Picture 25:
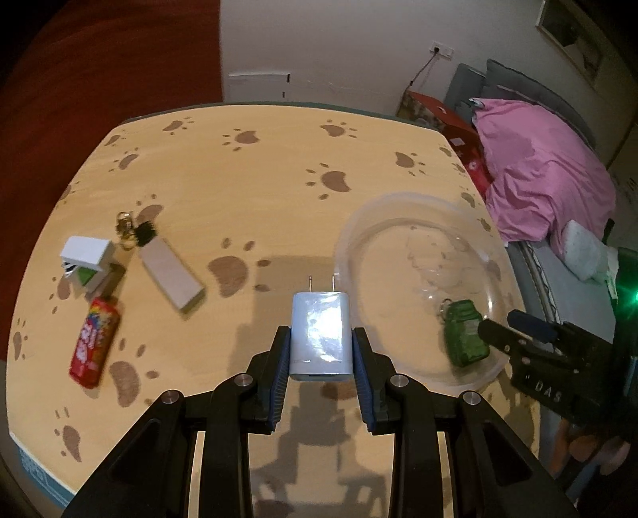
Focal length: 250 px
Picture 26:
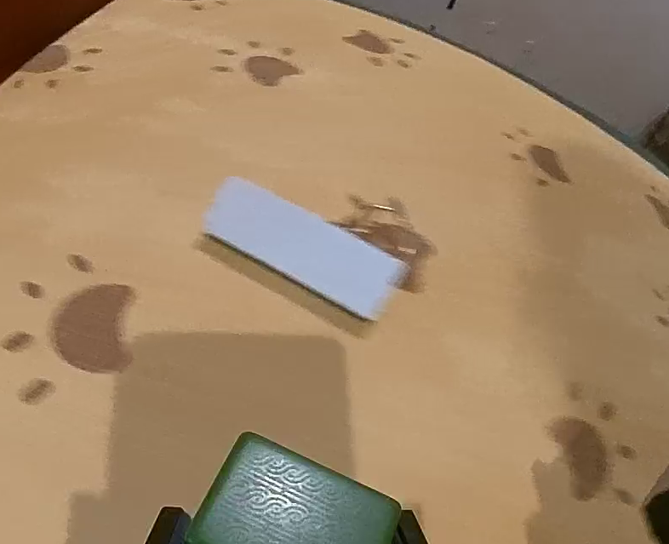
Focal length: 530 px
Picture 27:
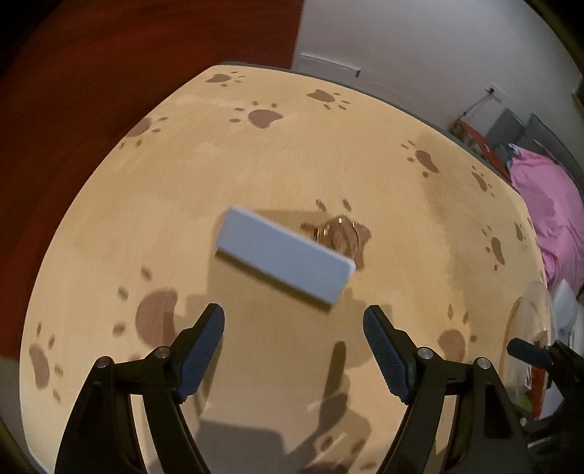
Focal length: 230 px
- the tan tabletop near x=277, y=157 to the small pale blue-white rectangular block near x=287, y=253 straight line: 4.3 in
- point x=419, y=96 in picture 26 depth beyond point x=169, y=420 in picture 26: 7.7 in
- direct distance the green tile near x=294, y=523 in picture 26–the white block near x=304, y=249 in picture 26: 6.0 in
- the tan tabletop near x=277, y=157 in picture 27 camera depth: 7.9 in
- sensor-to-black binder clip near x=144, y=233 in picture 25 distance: 8.4 in
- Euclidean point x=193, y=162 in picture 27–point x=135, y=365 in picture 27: 7.0 in
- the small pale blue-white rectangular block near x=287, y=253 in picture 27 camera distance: 5.5 in
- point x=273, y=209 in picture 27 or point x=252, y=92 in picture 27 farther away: point x=252, y=92 in picture 27
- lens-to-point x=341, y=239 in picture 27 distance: 6.9 in
